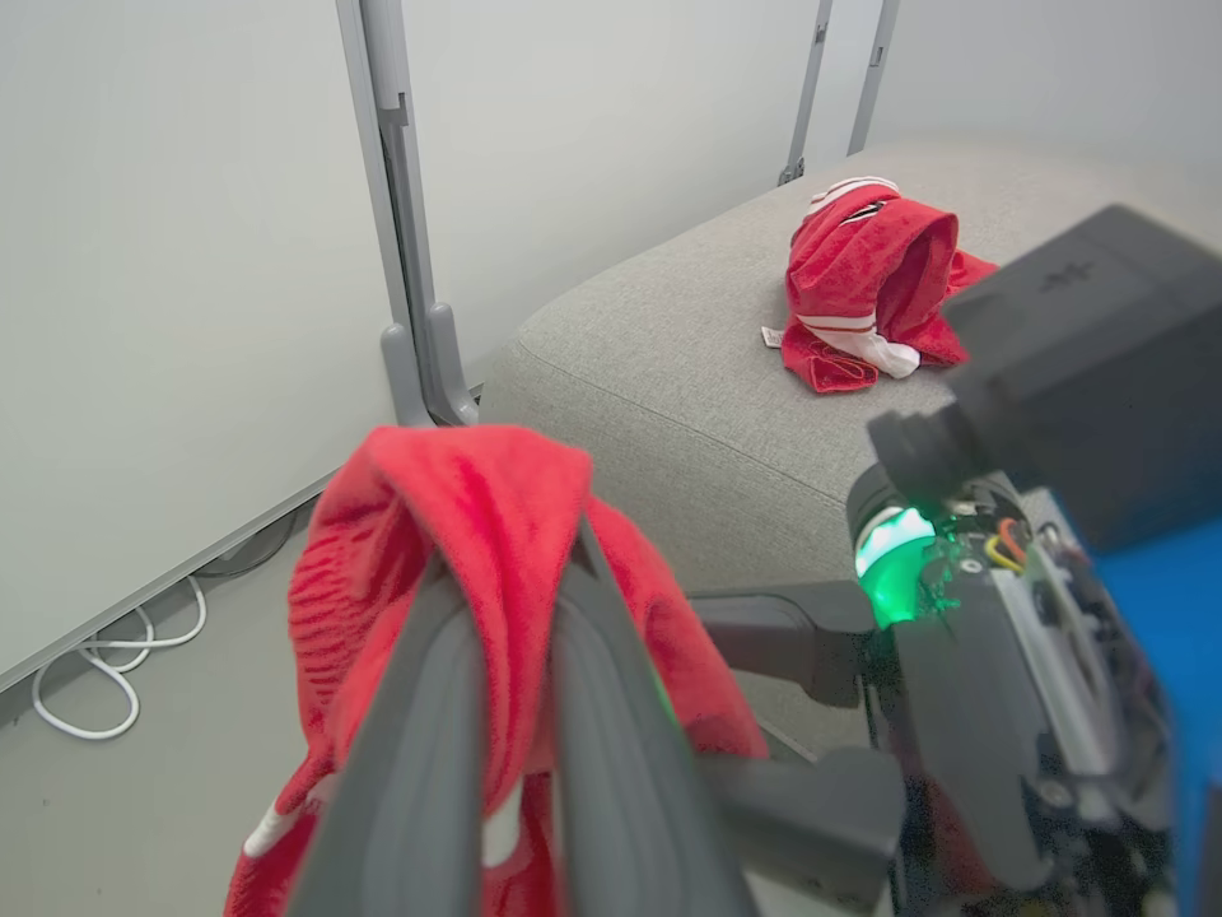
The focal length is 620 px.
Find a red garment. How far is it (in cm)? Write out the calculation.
Position in the image: (880, 265)
Edges: (851, 388), (910, 200)
Apparent size = √((910 - 851)² + (388 - 200)²) = 197 px
Real size ≈ 12.6 cm
Distance from the camera = focal length · real size / apparent size = 620 · 12.6 / 197 = 39.7 cm
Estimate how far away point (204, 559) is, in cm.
74.0
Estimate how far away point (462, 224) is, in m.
0.832
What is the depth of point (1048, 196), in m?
0.726
